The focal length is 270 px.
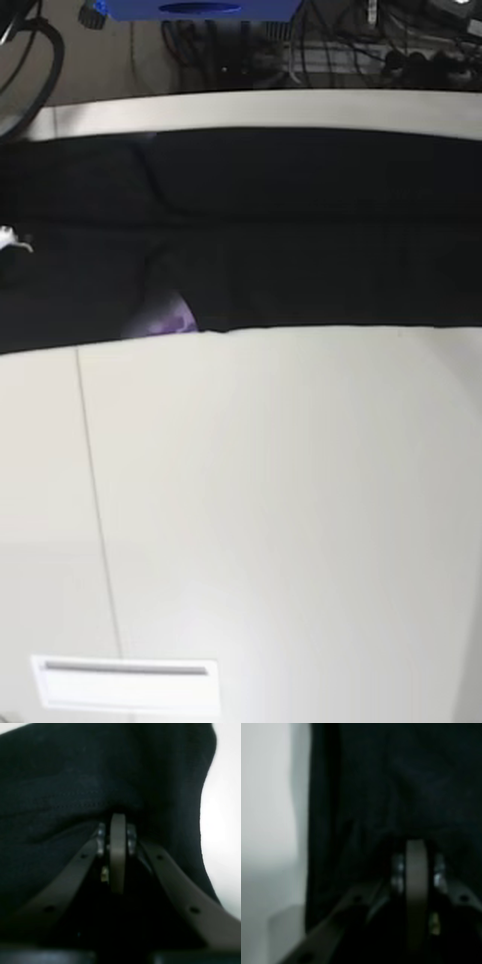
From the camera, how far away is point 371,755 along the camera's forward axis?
0.421ft

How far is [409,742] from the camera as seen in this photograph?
0.423ft

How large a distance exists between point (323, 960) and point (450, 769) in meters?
0.103

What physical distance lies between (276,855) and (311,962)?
7.3 cm

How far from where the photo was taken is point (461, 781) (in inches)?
4.88

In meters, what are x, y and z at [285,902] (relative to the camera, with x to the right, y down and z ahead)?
(-0.033, 0.027, 0.129)

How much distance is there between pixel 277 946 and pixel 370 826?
0.071 meters

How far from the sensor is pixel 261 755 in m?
0.127

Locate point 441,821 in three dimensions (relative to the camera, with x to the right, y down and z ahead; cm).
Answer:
(3.8, -1.1, 12.4)

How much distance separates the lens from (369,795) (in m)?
0.128

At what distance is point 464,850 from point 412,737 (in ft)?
0.195

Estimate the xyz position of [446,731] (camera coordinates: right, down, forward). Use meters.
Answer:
(0.042, -0.054, 0.127)

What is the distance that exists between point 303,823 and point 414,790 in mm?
53

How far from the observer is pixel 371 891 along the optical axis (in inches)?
3.68

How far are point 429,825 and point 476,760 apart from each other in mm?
39

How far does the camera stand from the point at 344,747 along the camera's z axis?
12.8 centimetres

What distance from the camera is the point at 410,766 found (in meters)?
0.127

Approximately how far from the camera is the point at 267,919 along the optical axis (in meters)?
0.132
